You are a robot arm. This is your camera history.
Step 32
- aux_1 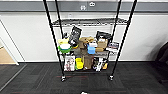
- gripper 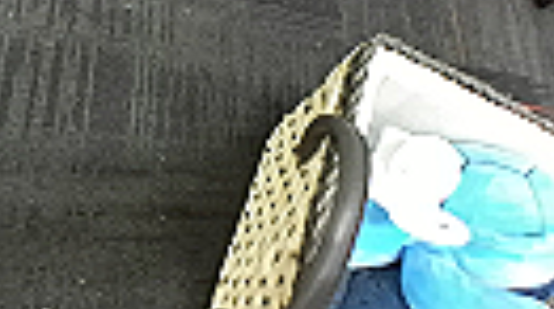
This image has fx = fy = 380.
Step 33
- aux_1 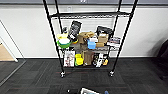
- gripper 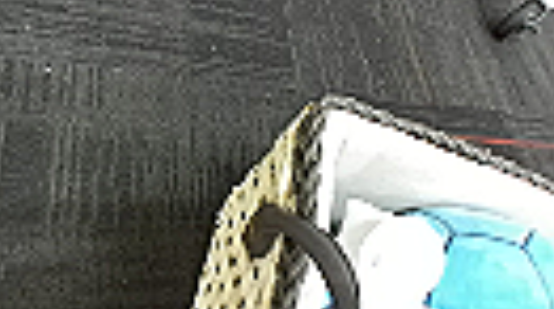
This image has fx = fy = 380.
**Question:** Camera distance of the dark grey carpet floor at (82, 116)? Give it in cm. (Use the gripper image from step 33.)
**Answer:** From where the picture was taken, the dark grey carpet floor at (82, 116) is about 33.1 cm away.

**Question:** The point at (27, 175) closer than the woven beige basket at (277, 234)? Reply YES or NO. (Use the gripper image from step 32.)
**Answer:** NO

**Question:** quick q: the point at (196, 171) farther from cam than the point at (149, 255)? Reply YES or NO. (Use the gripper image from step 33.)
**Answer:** YES

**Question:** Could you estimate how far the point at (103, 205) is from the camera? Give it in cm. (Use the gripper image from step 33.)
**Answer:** Relative to the camera, the point at (103, 205) sits at a depth of 30.5 cm.

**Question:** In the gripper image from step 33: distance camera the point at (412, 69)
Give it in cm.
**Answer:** The estimated depth of the point at (412, 69) from the camera is 53.8 cm.

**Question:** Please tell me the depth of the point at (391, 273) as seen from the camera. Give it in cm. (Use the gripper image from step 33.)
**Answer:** From where the picture was taken, the point at (391, 273) is about 19.0 cm away.

